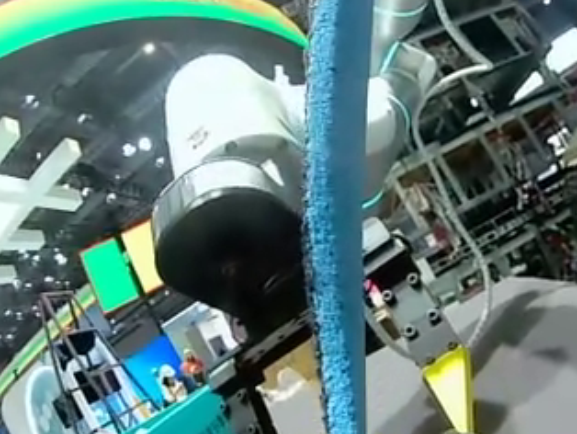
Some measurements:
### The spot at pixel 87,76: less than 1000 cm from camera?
Yes

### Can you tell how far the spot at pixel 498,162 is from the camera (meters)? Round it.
2.14 m

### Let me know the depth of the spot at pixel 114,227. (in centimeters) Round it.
728 cm

